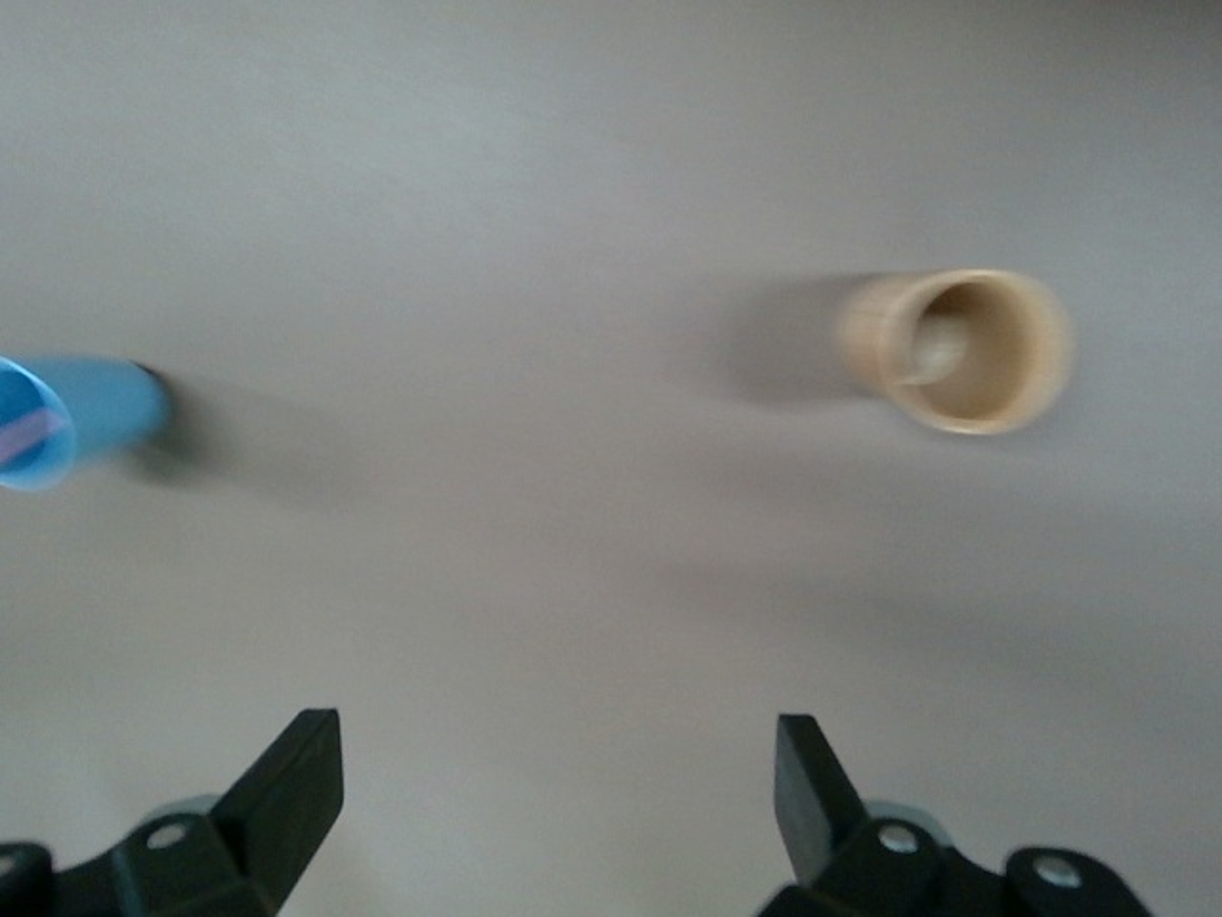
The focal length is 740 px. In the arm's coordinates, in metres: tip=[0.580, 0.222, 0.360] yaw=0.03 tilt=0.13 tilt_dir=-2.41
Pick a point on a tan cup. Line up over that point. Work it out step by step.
Tan cup: at (969, 348)
Where the gripper would land: (648, 441)
Error right in the picture ≈ 0.197 m
Error up in the picture ≈ 0.066 m
Picture right, in the arm's axes = (cos(yaw), sin(yaw)) = (cos(0.03), sin(0.03)) = (1.000, 0.030)
Picture up, in the arm's axes = (-sin(yaw), cos(yaw)) = (-0.030, 1.000)
Move = error right * picture right + error up * picture up = 0.197 * (1.000, 0.030) + 0.066 * (-0.030, 1.000) = (0.195, 0.072) m
Goal = tip + move = (0.580, 0.222) + (0.195, 0.072) = (0.775, 0.294) m
Length of the move = sqrt(0.195^2 + 0.072^2) = 0.208 m
Lined up before the move (within 0.02 m)? 0.208 >= 0.02, so no
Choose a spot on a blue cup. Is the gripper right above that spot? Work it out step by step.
Blue cup: at (69, 409)
Where the gripper would land: (648, 441)
Error right in the picture ≈ -0.353 m
Error up in the picture ≈ 0.036 m
Picture right, in the arm's axes = (cos(yaw), sin(yaw)) = (cos(0.03), sin(0.03)) = (1.000, 0.030)
Picture up, in the arm's axes = (-sin(yaw), cos(yaw)) = (-0.030, 1.000)
Move = error right * picture right + error up * picture up = -0.353 * (1.000, 0.030) + 0.036 * (-0.030, 1.000) = (-0.354, 0.025) m
Goal = tip + move = (0.580, 0.222) + (-0.354, 0.025) = (0.226, 0.247) m
Length of the move = sqrt((-0.354)^2 + 0.025^2) = 0.355 m
Lined up (within 0.02 m)? 0.355 >= 0.02, so no
